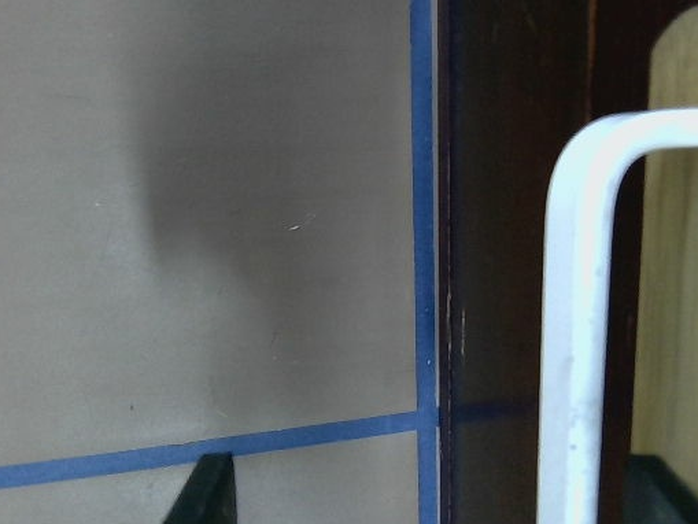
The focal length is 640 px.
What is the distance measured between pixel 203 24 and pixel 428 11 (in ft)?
0.313

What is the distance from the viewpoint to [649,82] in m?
0.149

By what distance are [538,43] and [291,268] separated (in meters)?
0.141

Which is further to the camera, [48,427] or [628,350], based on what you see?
[48,427]

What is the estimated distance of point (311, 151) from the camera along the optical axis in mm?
280

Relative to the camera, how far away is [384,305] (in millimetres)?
301

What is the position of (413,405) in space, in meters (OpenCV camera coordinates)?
(0.032, 0.070, 0.314)

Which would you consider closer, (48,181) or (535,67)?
(535,67)

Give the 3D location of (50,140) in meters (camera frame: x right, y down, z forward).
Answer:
(-0.118, -0.048, 0.257)

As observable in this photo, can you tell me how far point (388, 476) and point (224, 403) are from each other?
0.091m

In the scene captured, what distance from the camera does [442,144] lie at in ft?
0.936

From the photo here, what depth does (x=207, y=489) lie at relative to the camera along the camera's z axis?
0.122 metres

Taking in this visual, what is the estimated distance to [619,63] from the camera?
0.169 meters

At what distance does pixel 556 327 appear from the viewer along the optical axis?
0.137 metres

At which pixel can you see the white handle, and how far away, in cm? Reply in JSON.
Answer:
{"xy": [576, 346], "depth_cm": 13.2}

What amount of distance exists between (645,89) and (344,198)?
0.149 meters

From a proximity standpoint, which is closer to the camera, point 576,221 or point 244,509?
point 576,221

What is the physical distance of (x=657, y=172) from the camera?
0.144m

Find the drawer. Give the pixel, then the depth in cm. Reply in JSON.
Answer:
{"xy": [623, 44], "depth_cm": 16.7}
